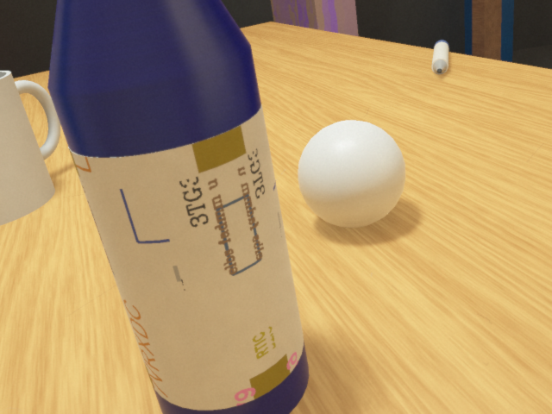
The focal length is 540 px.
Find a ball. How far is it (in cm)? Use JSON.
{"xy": [351, 173], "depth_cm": 25.8}
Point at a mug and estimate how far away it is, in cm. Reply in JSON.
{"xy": [22, 150], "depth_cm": 38.1}
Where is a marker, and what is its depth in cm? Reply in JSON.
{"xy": [440, 57], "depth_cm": 54.2}
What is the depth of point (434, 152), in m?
0.367
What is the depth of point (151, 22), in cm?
12.6
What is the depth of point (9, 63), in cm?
340.1
